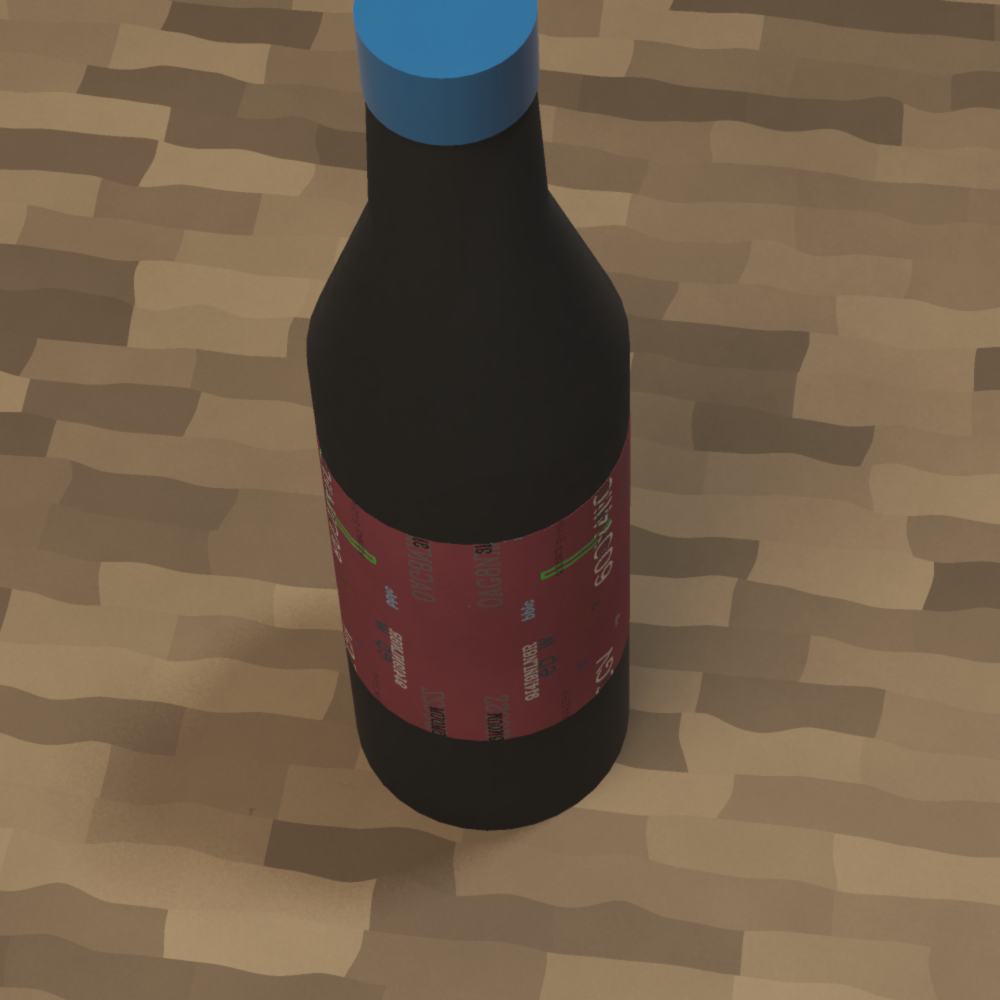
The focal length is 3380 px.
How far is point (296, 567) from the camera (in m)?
0.764
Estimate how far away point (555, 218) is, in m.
0.595
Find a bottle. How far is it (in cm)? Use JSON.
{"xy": [473, 434], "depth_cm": 60.4}
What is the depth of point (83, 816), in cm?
73.1
